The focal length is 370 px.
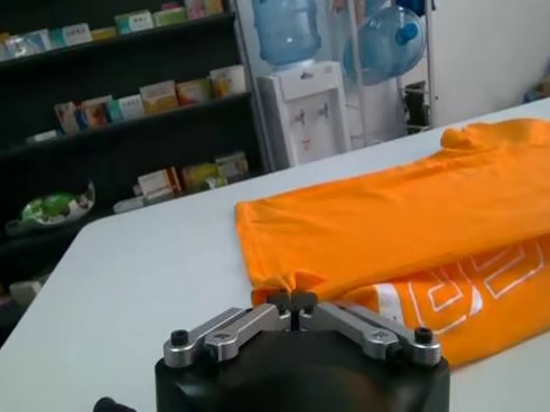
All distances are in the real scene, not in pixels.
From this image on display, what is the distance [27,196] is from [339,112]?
1477mm

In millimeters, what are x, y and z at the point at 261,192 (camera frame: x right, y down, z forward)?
(-20, -21, 557)

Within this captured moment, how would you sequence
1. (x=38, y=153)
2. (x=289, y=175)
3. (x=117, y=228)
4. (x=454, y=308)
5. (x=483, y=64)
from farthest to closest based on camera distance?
(x=483, y=64) > (x=38, y=153) > (x=289, y=175) > (x=117, y=228) > (x=454, y=308)

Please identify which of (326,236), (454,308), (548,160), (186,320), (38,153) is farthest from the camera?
(38,153)

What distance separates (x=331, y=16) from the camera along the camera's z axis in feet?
5.281

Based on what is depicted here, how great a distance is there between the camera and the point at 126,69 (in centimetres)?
161.5

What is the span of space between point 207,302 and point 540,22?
2481mm

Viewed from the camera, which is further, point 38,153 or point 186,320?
point 38,153

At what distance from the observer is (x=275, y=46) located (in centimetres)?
149.4

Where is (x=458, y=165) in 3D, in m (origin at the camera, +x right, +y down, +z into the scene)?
(0.240, -0.053, 0.485)

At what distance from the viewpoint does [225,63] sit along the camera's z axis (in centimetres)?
168.8

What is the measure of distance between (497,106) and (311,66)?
1.313 meters

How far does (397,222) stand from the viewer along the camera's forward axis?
0.394 meters

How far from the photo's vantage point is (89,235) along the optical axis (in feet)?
1.778

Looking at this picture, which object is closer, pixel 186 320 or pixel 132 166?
pixel 186 320

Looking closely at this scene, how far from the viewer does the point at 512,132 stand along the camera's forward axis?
0.533 metres

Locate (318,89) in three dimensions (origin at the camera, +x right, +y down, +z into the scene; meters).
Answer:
(0.173, -0.465, 1.481)

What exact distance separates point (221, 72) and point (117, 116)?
0.497 metres

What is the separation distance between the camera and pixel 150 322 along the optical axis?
1.060 feet

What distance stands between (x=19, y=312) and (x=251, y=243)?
173.2 centimetres

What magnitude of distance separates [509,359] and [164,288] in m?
0.294

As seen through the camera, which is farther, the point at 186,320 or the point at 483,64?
the point at 483,64

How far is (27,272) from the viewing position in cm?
183.9
